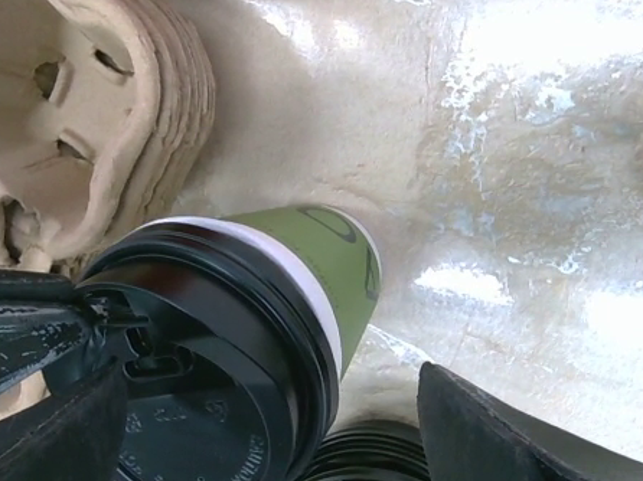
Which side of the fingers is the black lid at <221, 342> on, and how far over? 0.5 in to the left.
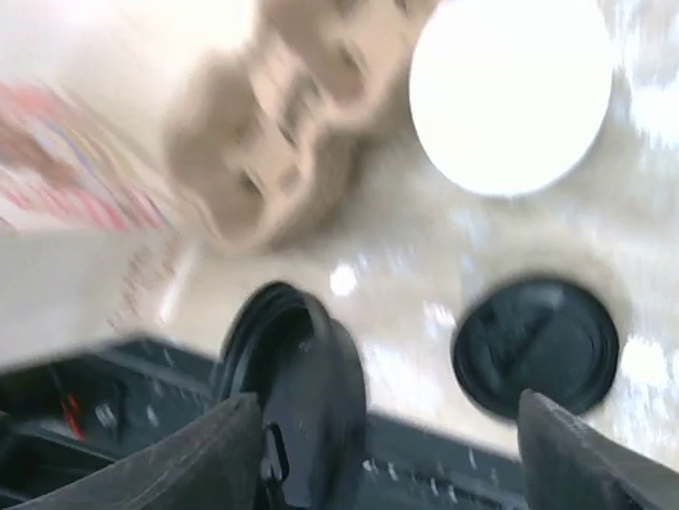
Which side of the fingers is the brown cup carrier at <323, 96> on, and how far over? 1.5 in to the left.
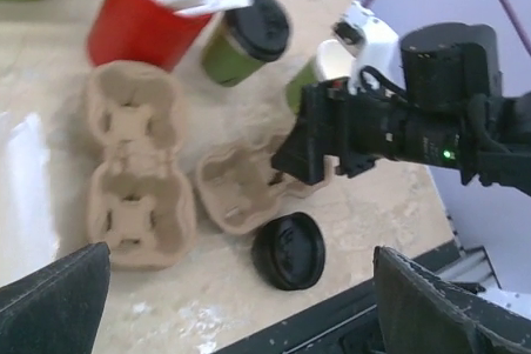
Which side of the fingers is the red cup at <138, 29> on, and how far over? 4.6 in to the left.
